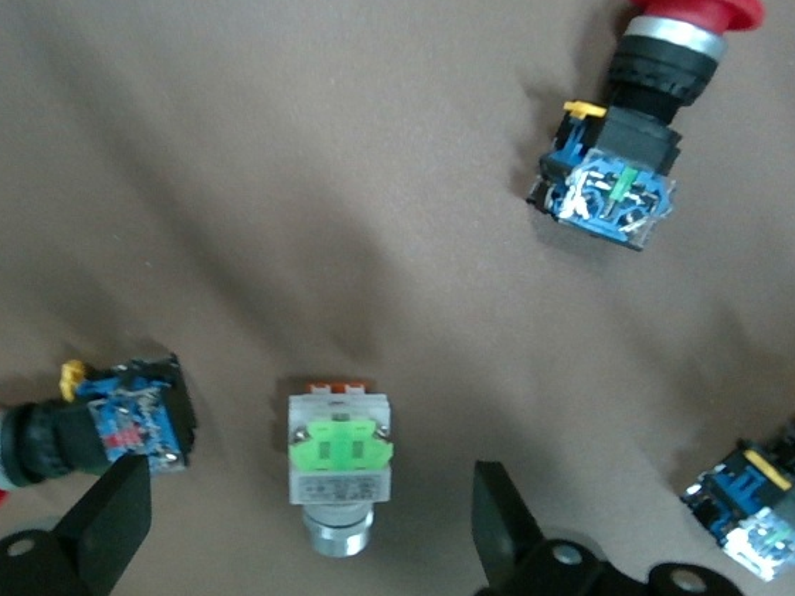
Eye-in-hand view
> Is a small leftward camera yaw a good way to centre the black-bodied red-capped switch located at 634,116?
no
> Looking from the camera, on which side of the whitish-grey green-faced button located at 340,462 would you fail to find the black-bodied red-capped switch located at 634,116, left or right?
left
